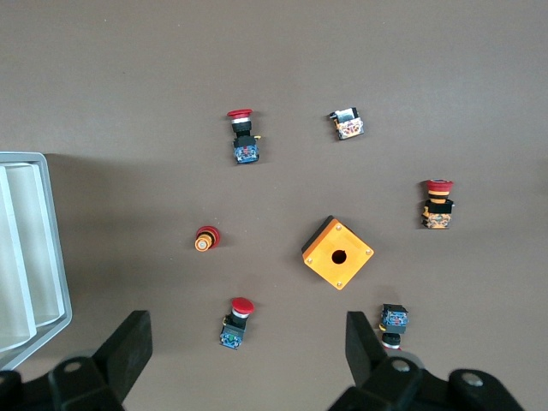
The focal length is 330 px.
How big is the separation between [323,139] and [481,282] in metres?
0.36

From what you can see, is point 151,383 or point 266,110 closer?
point 266,110

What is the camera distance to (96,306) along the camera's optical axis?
0.56 meters

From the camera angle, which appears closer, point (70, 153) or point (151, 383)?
point (70, 153)

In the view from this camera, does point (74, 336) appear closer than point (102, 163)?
No

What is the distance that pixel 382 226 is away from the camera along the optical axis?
0.54 meters

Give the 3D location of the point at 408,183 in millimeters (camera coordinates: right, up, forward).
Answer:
(211, 41, 528)

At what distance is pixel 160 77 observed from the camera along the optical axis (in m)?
0.50

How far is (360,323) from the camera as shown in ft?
0.45

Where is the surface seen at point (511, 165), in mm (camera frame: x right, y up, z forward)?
(375, 69, 524)

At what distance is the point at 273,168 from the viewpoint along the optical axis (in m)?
0.52

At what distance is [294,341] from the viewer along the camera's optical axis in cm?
57.3

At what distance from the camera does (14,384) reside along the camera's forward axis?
0.322 feet

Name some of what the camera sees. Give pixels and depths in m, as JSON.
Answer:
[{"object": "red-capped button", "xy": [238, 324], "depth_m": 0.540}]

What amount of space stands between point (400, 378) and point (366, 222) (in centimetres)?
45.2

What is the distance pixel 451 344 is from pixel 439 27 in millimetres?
518

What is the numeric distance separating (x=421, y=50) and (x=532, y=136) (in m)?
0.22

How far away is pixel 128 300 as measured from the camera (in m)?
0.56
